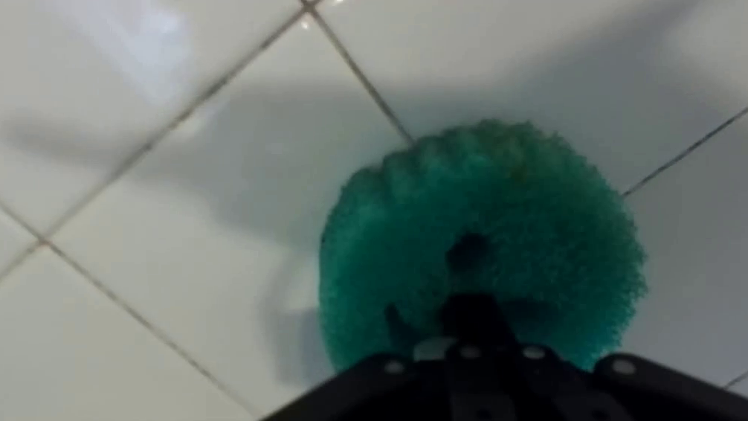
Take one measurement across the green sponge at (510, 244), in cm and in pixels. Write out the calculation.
Physical size ≈ 9.2 cm
Edge pixels: (321, 246), (638, 244)
Size in the image = √((638 - 321)² + (246 - 244)²) = 317 px
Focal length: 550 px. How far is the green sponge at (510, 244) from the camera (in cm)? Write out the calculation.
Distance = focal length × physical size / size in the image = 550 × 9.2 / 317 = 16.0 cm
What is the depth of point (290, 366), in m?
0.204
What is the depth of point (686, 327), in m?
0.216
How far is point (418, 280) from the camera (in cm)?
15.4
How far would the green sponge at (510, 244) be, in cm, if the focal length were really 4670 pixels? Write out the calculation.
Distance = focal length × physical size / size in the image = 4670 × 9.2 / 317 = 135.5 cm
